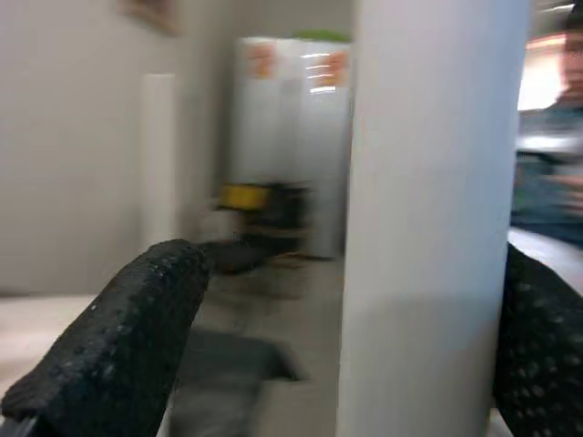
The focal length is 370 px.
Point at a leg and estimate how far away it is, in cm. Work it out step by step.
Location: (428, 219)
Opposite edges: (348, 214), (508, 221)
Span in the image = sqrt((508 - 348)^2 + (221 - 214)^2) = 160 px
Real span ≈ 3.0 cm
Depth = focal length * real span / span in the image = 370 * 3.0 / 160 = 6.9 cm
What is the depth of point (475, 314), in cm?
6.8
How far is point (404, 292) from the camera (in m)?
0.07
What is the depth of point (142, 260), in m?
0.08
